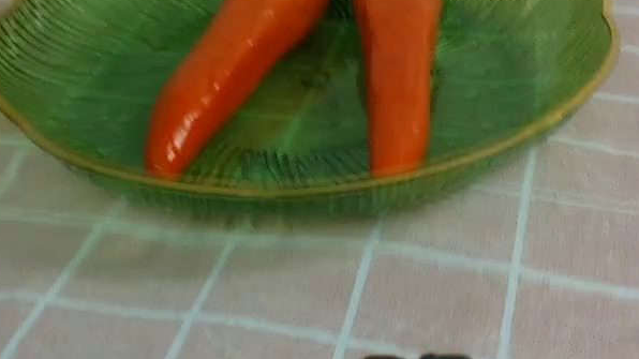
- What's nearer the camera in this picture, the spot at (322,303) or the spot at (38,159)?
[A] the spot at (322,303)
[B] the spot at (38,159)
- A
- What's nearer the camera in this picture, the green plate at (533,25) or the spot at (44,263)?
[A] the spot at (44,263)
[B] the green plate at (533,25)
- A
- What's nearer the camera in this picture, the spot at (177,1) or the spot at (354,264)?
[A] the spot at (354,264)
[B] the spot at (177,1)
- A
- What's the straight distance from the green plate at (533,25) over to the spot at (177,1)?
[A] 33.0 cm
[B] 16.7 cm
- B
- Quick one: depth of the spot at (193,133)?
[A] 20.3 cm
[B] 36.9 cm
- B
